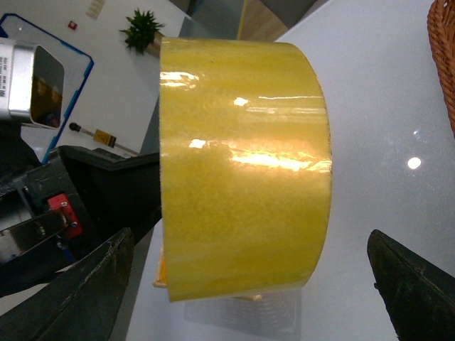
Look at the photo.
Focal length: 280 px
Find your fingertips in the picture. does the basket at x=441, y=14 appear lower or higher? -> Higher.
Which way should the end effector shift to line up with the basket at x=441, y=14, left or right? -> Right.
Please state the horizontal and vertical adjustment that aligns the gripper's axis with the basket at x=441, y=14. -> Right: 217 mm, up: 67 mm.
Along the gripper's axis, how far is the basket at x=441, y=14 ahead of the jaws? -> 266 mm.
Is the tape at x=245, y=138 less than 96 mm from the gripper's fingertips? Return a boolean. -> True
